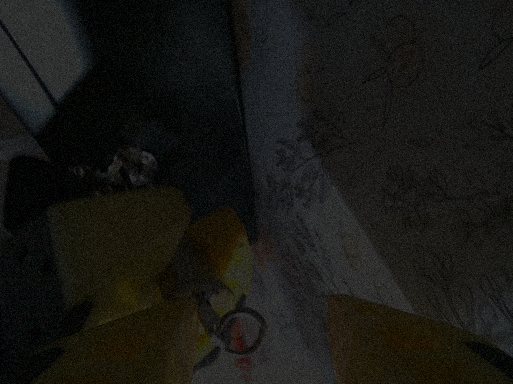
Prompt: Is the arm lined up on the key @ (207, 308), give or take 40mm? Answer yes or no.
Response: yes

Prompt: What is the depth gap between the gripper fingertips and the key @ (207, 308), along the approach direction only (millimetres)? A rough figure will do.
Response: 8mm more.

